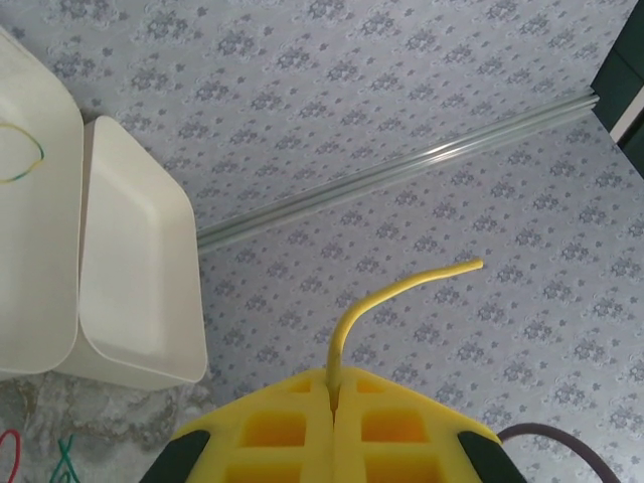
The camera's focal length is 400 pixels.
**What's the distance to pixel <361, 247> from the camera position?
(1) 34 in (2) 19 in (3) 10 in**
(1)

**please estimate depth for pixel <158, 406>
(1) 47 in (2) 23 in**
(2)

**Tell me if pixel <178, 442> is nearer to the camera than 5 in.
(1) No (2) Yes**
(2)

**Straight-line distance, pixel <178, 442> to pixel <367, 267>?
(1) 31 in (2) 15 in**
(1)

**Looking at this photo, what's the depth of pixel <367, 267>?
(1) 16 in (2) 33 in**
(2)

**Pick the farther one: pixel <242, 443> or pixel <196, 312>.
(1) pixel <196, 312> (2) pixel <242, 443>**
(1)

